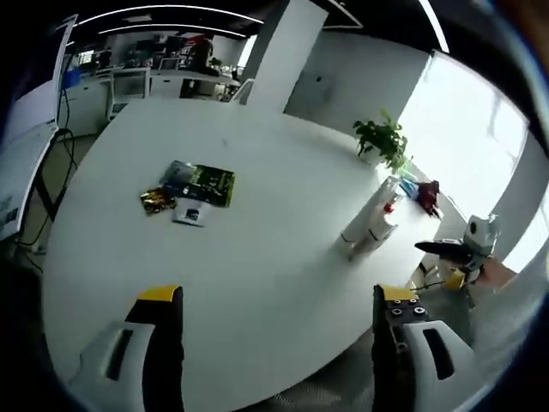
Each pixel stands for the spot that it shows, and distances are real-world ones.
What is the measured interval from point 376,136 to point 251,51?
2.728 metres

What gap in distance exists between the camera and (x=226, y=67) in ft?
12.971

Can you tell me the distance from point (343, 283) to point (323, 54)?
394.6 centimetres

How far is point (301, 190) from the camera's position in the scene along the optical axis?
19.16 inches

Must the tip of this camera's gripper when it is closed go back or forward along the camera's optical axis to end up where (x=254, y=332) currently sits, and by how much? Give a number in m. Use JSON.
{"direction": "forward", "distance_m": 0.070}

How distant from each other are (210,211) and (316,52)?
4.025 meters

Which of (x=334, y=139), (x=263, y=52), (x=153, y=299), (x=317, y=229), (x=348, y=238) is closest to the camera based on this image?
(x=153, y=299)

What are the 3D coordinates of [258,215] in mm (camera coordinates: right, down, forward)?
(-39, 18, 359)

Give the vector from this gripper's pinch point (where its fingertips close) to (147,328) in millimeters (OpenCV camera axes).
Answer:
(-57, 5, -72)

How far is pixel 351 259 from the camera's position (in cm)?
35.2

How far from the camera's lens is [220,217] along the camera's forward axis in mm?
317

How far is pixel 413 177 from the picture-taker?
4.541 feet

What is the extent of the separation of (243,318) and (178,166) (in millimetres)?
351

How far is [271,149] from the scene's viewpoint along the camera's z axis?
24.34 inches

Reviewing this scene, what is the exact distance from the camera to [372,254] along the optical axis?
395mm

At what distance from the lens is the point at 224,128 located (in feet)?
2.054

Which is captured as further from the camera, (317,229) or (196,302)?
(317,229)

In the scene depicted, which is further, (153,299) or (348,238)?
(348,238)

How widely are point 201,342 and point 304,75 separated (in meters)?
4.097

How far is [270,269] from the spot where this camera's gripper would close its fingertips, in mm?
162

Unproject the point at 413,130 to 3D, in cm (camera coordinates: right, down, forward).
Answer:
(187.2, -104.4, 185.1)

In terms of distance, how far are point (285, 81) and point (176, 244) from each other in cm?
306.2

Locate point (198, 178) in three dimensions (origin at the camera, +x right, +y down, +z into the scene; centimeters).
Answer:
(-17.4, -5.9, 36.7)

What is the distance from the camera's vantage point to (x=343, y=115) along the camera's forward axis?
2.635 meters

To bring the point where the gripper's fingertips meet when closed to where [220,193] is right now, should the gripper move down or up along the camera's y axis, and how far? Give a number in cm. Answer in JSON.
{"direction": "up", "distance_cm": 7.6}

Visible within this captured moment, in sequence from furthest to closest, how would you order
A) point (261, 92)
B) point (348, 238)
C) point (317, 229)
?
point (261, 92)
point (317, 229)
point (348, 238)

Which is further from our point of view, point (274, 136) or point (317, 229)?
point (274, 136)
